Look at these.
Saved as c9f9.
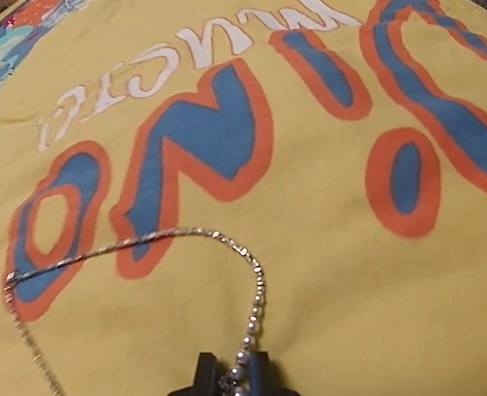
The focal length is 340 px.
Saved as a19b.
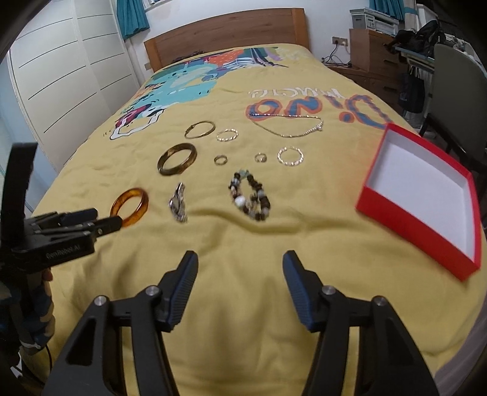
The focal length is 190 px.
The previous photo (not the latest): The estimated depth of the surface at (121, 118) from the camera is 8.5 inches.
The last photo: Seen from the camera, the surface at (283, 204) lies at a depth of 8.3 inches.
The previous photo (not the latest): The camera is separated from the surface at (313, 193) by 5.2 inches.
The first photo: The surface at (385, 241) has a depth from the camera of 4.5 inches.
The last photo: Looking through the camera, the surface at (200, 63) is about 43.2 inches away.
